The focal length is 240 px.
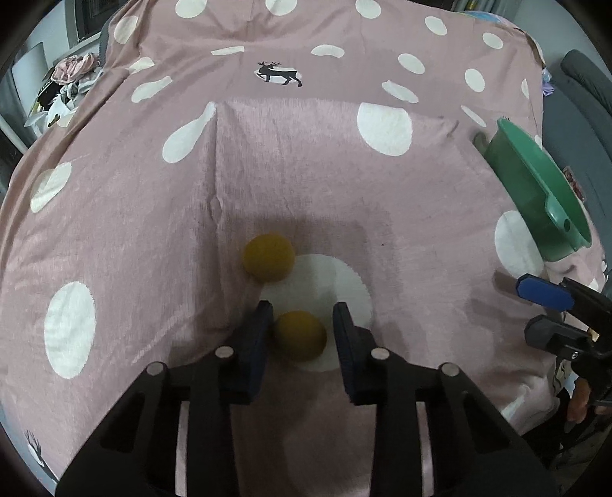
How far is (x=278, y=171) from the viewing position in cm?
16.9

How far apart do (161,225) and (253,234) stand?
63mm

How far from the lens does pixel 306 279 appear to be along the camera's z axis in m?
0.140

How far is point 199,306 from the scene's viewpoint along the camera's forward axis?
0.094 meters

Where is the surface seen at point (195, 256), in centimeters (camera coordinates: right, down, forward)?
(-5.4, 0.3, 10.4)

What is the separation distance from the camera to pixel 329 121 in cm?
19.4

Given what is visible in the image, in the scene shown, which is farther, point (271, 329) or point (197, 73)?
point (197, 73)

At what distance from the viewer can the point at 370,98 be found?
0.268 metres

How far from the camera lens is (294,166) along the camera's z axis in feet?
0.572

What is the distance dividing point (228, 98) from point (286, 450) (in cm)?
25.9

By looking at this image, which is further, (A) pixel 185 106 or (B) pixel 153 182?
(A) pixel 185 106

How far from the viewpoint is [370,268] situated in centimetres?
15.0

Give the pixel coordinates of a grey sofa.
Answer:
(585, 80)

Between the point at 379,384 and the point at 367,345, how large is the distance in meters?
0.020

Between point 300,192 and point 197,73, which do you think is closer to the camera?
point 300,192

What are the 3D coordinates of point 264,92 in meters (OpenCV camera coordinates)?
(-0.049, -0.180, 0.221)

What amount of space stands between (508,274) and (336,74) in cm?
36.2

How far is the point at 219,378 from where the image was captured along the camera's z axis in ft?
0.215
